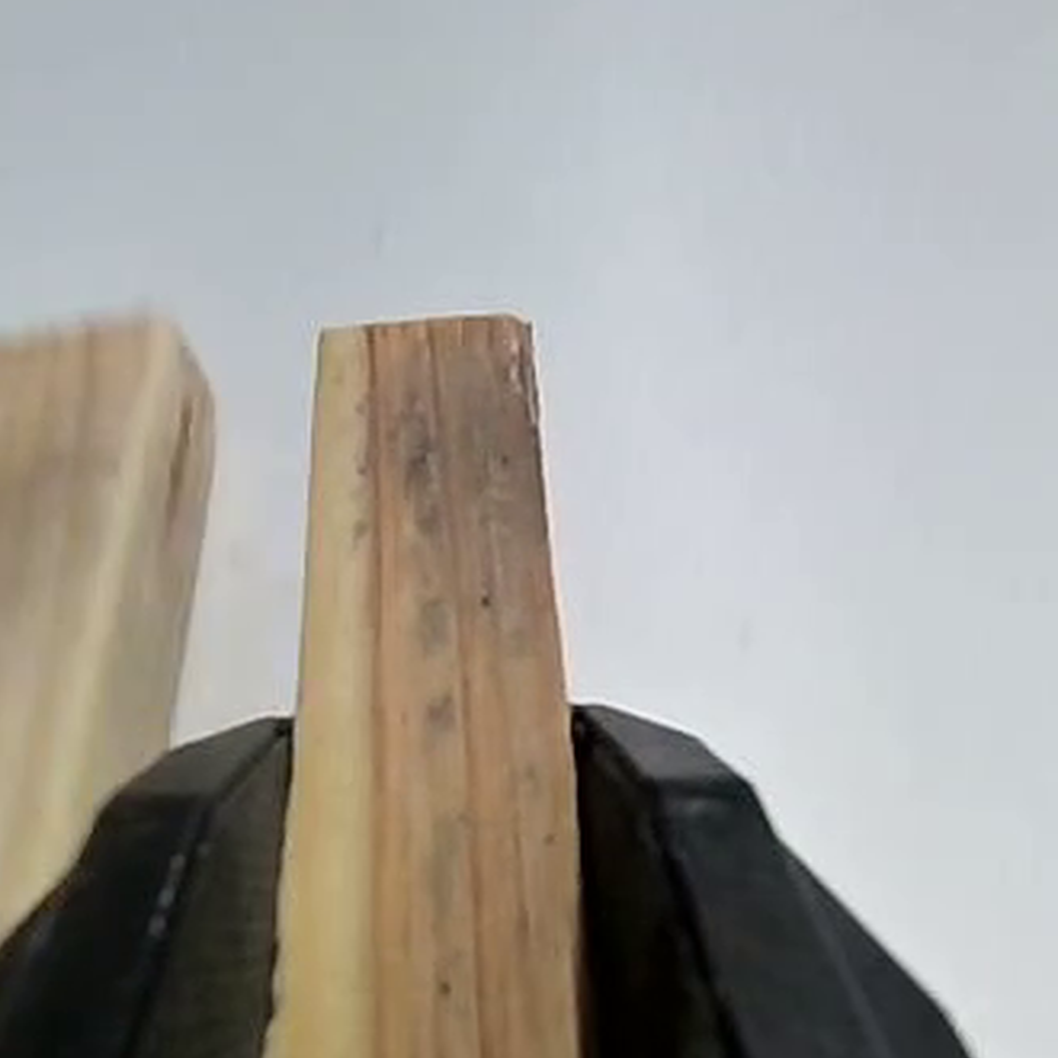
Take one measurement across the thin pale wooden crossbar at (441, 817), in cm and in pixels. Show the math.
True size ≈ 2.7 cm
Edges: (286, 817), (575, 817)
Apparent size = 575 − 286 = 289 px
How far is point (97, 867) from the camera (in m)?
0.071
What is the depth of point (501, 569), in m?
0.107
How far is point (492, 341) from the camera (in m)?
0.127
